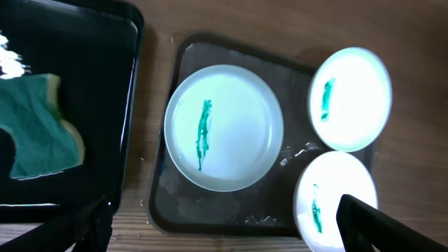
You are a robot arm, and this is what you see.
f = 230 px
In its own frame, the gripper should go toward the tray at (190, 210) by 5.0 cm left and 18.7 cm down.
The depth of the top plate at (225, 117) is 35.3 cm.
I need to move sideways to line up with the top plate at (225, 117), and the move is 0.1 cm right.
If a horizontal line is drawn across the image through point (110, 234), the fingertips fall above it.
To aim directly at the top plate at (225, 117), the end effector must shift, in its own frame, down.
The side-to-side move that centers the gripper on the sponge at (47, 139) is 20.0 cm left.
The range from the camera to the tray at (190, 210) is 33.6 cm.
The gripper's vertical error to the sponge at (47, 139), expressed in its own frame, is 5.3 cm down.
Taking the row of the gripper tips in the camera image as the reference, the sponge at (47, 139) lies above it.
